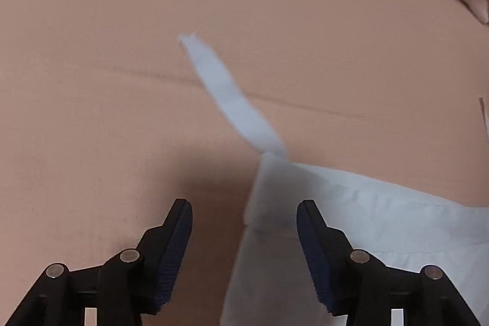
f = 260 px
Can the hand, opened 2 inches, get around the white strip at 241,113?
Yes.
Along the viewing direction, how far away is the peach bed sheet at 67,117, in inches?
6.2
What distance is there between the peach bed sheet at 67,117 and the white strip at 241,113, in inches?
4.9
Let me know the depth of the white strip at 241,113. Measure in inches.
6.9
